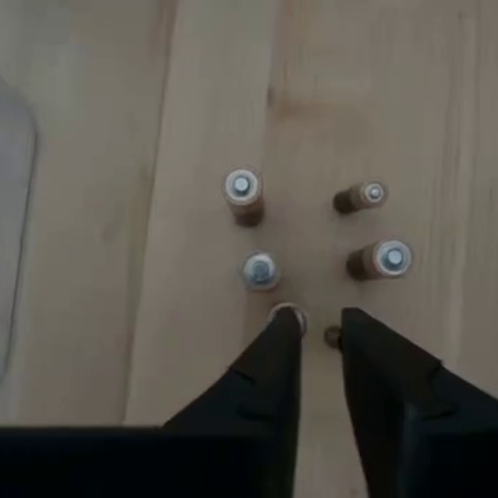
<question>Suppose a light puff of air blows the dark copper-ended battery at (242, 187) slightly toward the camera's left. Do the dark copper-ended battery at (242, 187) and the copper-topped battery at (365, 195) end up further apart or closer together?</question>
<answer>further apart</answer>
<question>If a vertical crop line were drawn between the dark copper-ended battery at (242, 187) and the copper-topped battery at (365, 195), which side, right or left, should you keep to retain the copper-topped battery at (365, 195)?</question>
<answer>right</answer>
